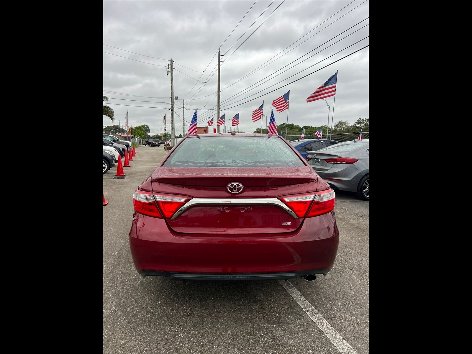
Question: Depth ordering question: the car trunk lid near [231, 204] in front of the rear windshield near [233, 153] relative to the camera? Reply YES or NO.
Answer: YES.

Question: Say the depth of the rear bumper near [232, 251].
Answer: Looks like 2.38 m.

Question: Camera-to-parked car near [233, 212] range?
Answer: Looks like 2.43 m.

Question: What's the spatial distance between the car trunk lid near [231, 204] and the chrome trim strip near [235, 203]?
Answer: About 0.04 m.

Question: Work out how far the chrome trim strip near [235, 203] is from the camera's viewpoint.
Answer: Depth: 2.42 m.

